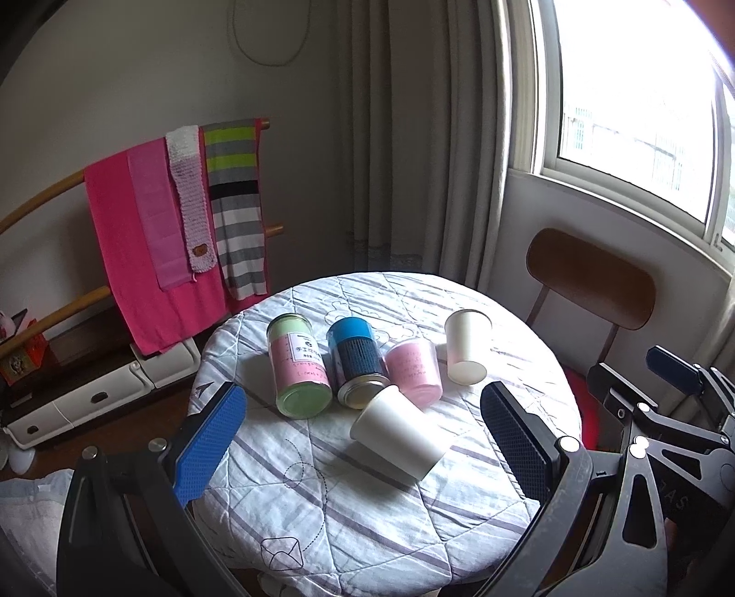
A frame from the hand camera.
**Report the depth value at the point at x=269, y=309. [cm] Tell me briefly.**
The estimated depth of the point at x=269, y=309 from the camera is 50.0 centimeters.

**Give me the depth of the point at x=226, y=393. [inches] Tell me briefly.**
The point at x=226, y=393 appears at a camera distance of 3.9 inches.

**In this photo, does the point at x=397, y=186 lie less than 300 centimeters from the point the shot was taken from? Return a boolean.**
true

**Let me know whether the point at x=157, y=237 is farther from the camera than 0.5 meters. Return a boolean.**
true

